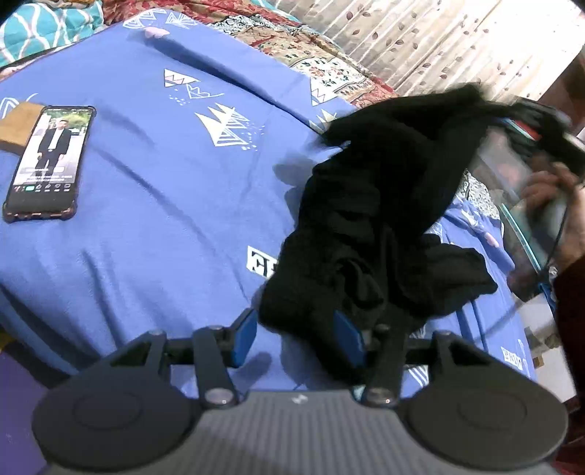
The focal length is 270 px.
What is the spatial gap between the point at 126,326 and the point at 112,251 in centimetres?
6.0

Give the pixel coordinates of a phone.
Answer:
(45, 162)

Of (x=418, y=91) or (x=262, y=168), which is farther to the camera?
(x=418, y=91)

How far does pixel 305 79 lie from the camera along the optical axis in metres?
0.587

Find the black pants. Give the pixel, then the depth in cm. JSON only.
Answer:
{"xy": [380, 227], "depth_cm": 29.5}

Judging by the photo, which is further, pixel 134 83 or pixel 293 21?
pixel 293 21

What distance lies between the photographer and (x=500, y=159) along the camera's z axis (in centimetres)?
111.8

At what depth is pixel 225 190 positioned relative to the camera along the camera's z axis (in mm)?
288

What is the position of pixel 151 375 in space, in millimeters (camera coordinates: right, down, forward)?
(-41, 34, 62)

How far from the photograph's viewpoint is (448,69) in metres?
1.086

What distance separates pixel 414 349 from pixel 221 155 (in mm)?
312

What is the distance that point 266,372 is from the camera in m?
0.192

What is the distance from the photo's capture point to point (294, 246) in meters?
0.265

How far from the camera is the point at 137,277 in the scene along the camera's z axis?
0.576 feet

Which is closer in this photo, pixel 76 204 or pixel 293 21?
pixel 76 204

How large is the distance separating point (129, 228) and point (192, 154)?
136mm

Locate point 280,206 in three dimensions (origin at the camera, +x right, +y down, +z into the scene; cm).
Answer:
(-2.3, -5.4, 32.9)

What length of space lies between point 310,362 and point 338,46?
140.0 cm

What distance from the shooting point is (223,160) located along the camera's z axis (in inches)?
12.48
